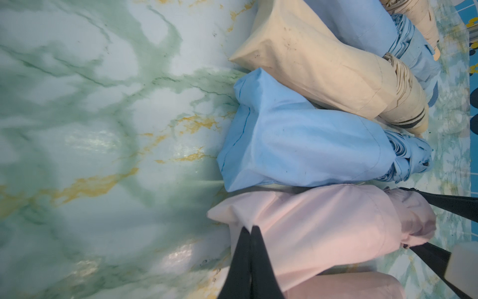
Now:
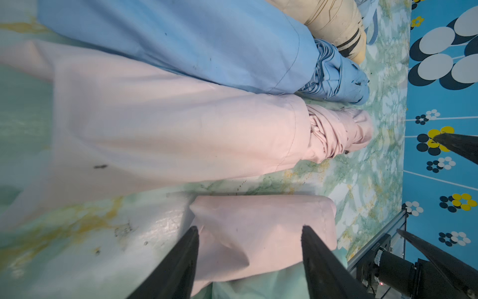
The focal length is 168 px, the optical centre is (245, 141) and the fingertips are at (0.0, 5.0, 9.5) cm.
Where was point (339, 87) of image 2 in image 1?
[409, 174]
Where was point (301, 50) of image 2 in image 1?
[381, 158]
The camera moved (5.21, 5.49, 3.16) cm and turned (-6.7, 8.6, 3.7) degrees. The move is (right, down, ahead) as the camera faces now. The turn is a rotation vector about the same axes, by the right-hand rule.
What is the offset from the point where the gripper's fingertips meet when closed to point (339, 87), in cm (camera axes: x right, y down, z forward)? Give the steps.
Same point in image 1: (409, 174)
Lens distortion: small, but non-square pixels can throw off triangulation
Depth ≈ 19.4 cm
Right of the camera ≈ 10.8 cm
Down from the camera ≈ -5.8 cm
From the fingertips = (right, down, depth) - fingertips = (10.8, -5.8, 19.4) - (0.0, 5.0, 9.5) = (10.8, -10.8, 9.9) cm
Would the fingertips close on that exact spot? no
